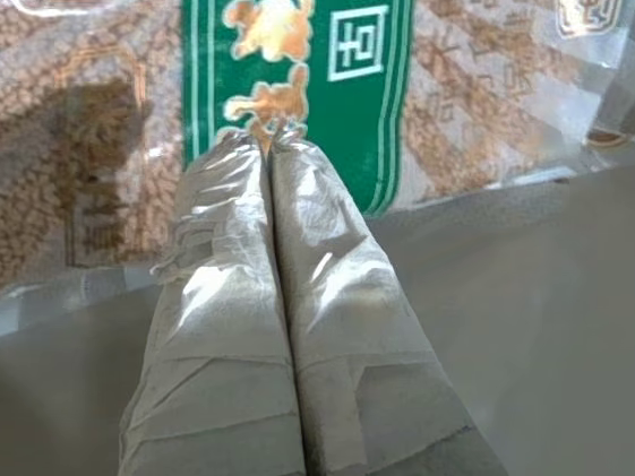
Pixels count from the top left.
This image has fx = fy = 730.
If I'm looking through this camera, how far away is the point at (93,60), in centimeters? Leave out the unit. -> 14.9
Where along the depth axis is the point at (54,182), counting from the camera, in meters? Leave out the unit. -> 0.157
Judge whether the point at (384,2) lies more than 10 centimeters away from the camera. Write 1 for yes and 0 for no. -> 1
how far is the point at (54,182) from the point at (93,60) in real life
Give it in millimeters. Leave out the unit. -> 29
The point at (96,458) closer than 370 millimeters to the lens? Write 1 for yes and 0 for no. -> 1
